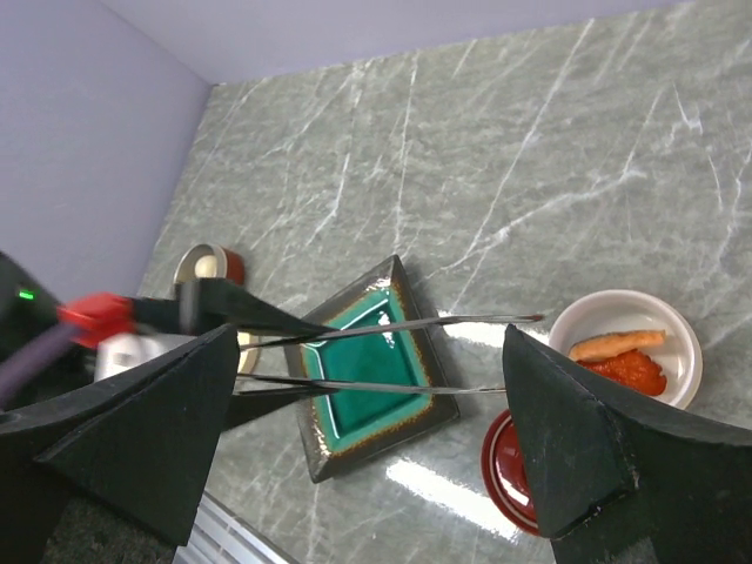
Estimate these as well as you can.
left or right of the jaws: the red round lid
Answer:
right
How far in the gripper's pointing direction does the red round lid lie beyond the fingertips? Report lengths in cm. Number only.
Answer:
5.4
